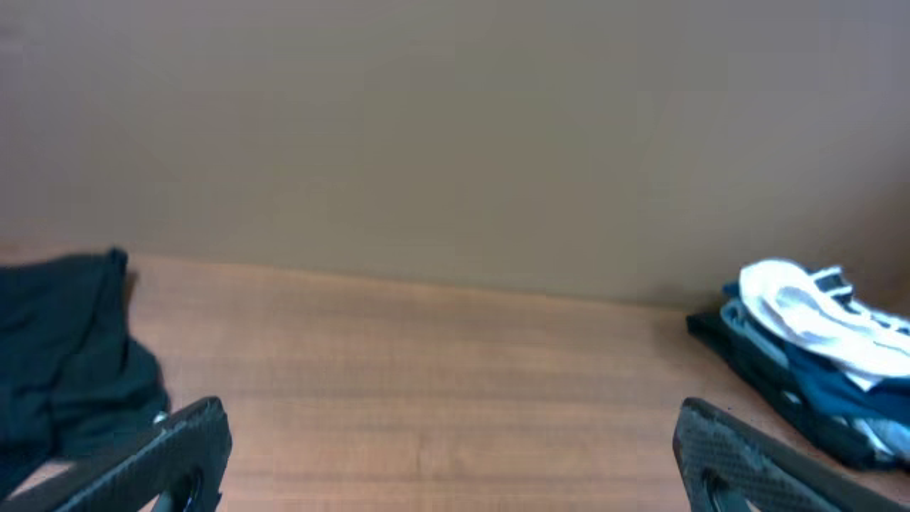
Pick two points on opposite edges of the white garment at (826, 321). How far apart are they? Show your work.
True span ≈ 6.7 cm
Opposite edges: (808, 350), (838, 303)
Apparent span = √((838 - 808)² + (350 - 303)²) = 56 px
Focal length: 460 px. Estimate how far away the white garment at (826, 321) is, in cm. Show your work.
Depth = focal length · true span / apparent span = 460 · 6.7 / 56 = 55.0 cm
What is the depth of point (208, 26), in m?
0.49
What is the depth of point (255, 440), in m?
0.39
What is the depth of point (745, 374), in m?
0.62
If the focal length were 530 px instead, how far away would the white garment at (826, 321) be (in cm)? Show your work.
Depth = focal length · true span / apparent span = 530 · 6.7 / 56 = 63.4 cm
